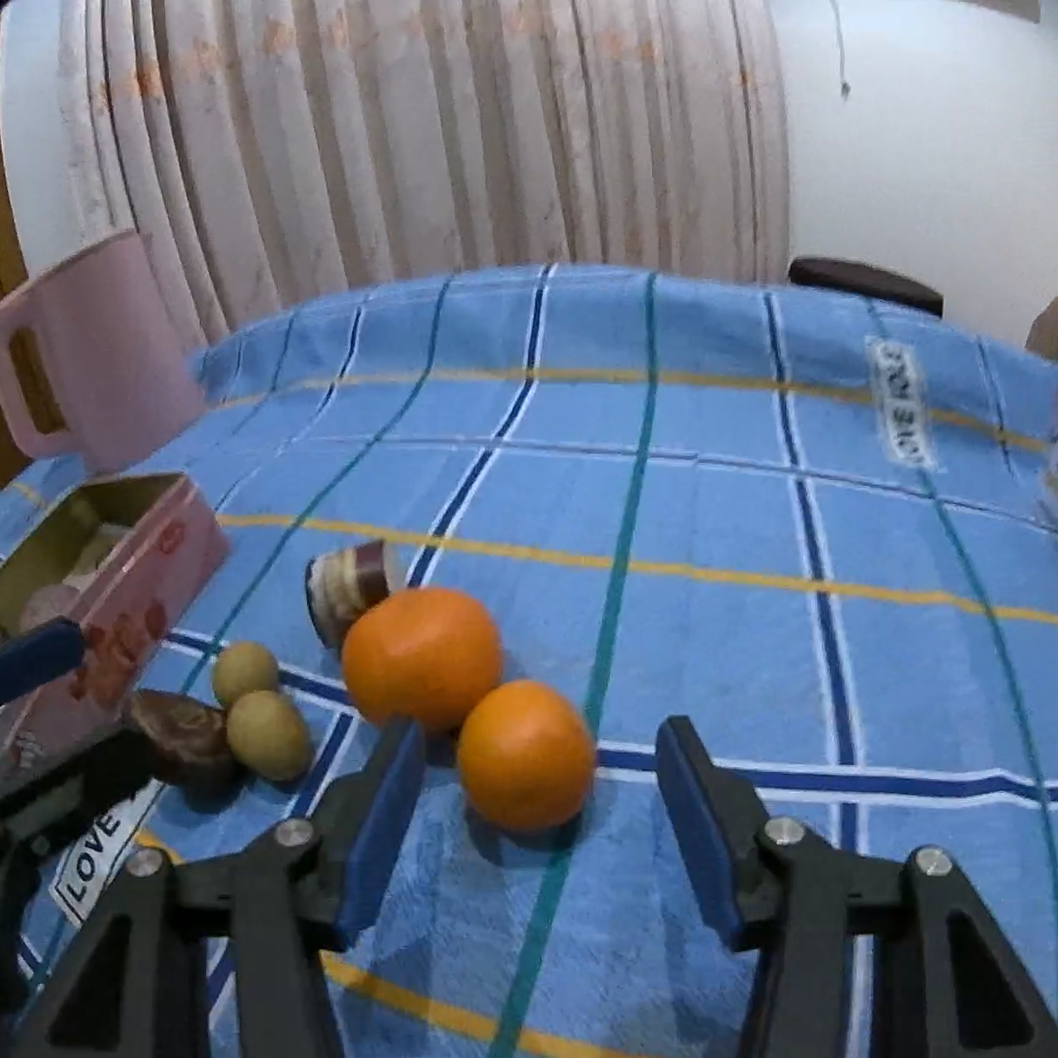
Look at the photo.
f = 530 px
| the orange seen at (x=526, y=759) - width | 33 mm |
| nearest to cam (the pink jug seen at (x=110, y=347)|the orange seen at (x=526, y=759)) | The orange |
